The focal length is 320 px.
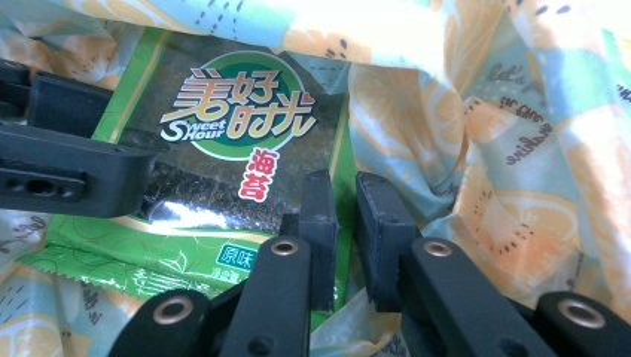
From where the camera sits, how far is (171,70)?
0.14 meters

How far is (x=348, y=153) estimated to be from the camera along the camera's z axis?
0.358ft

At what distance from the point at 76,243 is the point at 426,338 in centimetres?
12.2

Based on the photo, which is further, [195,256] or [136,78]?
[136,78]

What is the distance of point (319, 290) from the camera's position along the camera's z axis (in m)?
0.07

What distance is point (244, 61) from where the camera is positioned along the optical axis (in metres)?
0.14

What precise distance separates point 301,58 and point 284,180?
55 mm

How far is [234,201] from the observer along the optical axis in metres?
0.12

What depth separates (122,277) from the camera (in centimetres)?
11.2

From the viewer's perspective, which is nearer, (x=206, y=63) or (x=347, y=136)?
(x=347, y=136)

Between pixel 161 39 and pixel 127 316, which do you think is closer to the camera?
pixel 127 316

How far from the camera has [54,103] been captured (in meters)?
0.13

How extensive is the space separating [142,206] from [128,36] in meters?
0.08

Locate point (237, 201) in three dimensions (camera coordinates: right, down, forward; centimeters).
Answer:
(-2.8, 0.8, 11.6)

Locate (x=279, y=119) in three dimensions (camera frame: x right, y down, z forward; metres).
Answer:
(-0.014, -0.023, 0.130)

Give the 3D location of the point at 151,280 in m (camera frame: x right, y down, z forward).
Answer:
(-0.057, 0.036, 0.112)

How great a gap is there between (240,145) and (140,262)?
0.181 ft

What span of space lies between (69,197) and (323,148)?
0.08 m

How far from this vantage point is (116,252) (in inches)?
4.49

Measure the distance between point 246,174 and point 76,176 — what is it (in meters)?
0.05

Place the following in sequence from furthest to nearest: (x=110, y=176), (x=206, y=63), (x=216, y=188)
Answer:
1. (x=206, y=63)
2. (x=216, y=188)
3. (x=110, y=176)

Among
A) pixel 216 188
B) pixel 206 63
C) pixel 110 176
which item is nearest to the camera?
pixel 110 176

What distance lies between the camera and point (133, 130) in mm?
131
